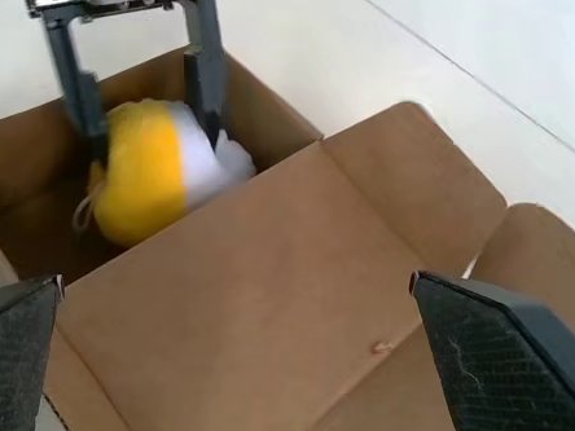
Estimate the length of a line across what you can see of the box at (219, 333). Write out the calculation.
Physical size: about 19.7 cm
Edge pixels: (59, 415), (498, 192)
Size in pixels = sqrt((498 - 59)^2 + (415 - 192)^2) = 492 px
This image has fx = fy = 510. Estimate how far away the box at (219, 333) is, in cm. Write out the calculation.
Distance = focal length * physical size / size in pixels = 510 * 19.7 / 492 = 20.4 cm
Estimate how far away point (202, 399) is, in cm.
19.1
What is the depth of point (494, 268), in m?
0.23
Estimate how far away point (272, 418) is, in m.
0.20
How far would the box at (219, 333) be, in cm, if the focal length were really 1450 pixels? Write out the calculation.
Distance = focal length * physical size / size in pixels = 1450 * 19.7 / 492 = 58.1 cm
